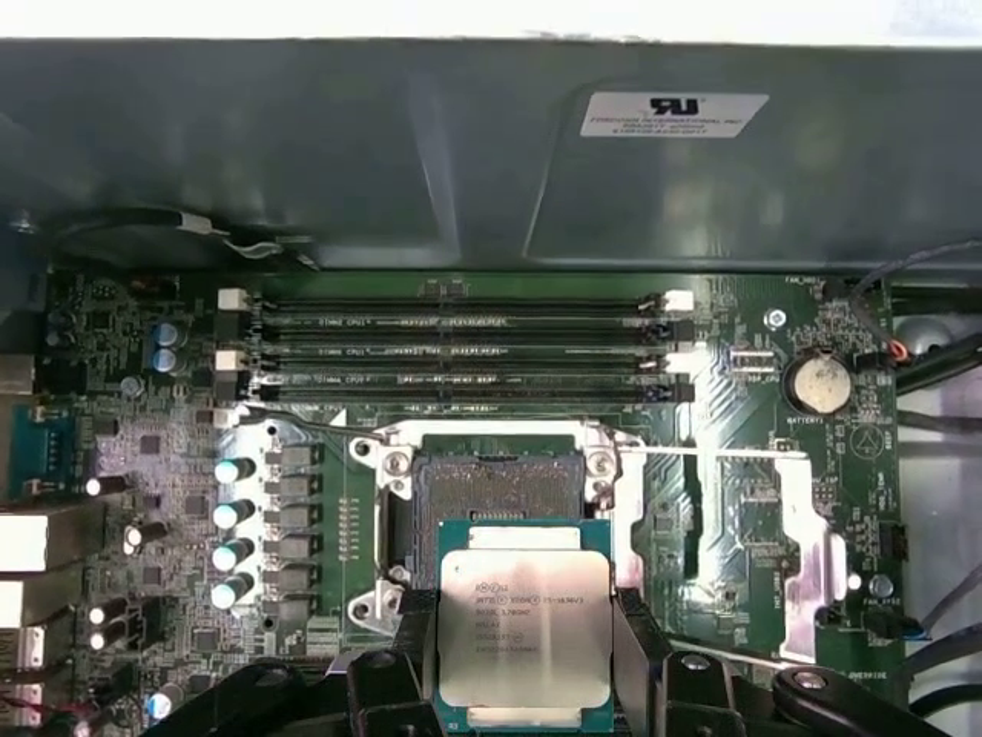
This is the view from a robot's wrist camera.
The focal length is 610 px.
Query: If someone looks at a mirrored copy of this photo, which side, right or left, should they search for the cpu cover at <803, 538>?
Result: left
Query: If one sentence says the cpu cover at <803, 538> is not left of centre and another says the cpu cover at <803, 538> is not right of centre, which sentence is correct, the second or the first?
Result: the first
